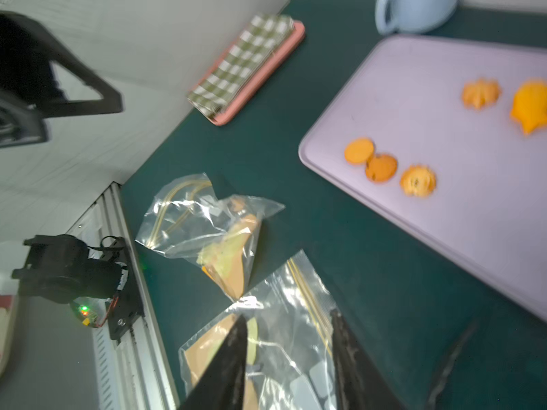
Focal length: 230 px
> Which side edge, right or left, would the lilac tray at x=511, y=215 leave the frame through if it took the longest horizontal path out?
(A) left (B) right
(A)
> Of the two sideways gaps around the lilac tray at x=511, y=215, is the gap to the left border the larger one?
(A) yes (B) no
(A)
